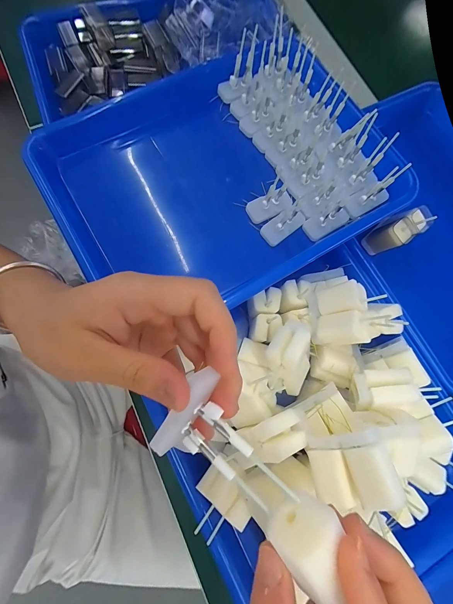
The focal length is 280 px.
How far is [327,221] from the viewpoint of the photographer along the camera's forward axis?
28.5 cm

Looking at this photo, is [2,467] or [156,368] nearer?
[156,368]

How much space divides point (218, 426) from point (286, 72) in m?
0.38

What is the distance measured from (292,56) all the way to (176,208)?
8.37 inches

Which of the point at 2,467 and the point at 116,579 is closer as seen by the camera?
the point at 2,467

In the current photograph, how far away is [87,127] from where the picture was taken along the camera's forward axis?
0.29m

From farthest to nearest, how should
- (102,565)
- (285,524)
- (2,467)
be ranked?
1. (102,565)
2. (2,467)
3. (285,524)

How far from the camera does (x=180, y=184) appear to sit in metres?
0.30

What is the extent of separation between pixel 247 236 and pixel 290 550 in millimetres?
247

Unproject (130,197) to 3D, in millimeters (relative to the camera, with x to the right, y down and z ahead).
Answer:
(-99, -108, 288)

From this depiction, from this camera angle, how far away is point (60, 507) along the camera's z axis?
0.32 meters

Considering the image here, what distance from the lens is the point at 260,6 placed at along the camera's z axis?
0.39 metres

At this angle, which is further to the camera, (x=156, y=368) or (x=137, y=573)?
(x=137, y=573)

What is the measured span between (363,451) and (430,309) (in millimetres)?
210

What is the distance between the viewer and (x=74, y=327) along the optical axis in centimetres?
12.8

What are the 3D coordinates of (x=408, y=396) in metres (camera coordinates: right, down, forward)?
(0.139, 0.072, 0.213)

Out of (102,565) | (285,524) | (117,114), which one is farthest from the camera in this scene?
(102,565)

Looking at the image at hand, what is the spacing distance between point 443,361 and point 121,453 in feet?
1.45

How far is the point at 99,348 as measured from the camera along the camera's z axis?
127mm

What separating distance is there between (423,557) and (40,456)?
0.36m

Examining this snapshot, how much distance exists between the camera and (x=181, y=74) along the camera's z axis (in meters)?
0.31

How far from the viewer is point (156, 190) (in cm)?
29.5

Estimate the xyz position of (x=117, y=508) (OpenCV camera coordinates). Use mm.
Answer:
(-154, 293, 397)
